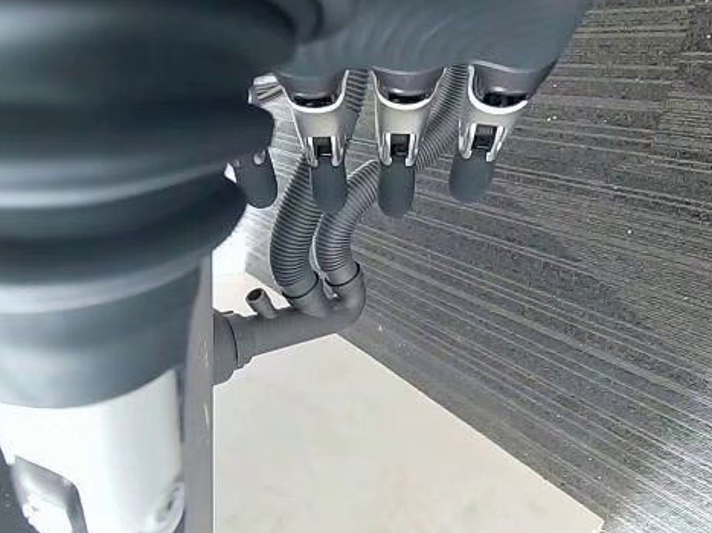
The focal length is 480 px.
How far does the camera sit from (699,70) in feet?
1.71

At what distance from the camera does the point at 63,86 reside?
4.3cm

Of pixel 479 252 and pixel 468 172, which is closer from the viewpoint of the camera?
pixel 468 172

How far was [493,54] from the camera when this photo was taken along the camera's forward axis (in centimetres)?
9.3

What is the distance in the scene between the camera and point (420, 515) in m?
0.66

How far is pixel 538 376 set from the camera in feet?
2.39

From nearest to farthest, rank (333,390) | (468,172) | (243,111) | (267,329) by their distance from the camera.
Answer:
(243,111), (468,172), (267,329), (333,390)

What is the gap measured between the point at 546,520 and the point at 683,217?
0.45 meters

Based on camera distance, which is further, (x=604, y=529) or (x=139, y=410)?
(x=604, y=529)

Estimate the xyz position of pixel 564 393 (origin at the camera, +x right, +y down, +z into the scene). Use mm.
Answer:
(309, 188, 705)

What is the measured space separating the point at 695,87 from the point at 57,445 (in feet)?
2.16

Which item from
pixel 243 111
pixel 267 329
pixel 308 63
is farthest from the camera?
pixel 267 329

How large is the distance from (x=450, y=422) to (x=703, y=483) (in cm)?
37.0

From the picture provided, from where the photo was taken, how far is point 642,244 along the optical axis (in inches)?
23.41

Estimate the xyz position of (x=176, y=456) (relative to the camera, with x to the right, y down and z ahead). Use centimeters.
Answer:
(-2.7, 2.8, 7.2)

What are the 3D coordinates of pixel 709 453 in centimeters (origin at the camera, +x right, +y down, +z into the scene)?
(42.7, 22.6, 57.6)

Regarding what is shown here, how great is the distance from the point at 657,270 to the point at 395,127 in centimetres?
56.7

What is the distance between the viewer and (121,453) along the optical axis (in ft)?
0.21

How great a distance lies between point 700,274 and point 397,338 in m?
0.52

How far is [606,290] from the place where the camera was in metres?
0.64

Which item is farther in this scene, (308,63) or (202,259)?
(308,63)

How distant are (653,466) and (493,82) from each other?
2.281 feet

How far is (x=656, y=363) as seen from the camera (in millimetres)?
605
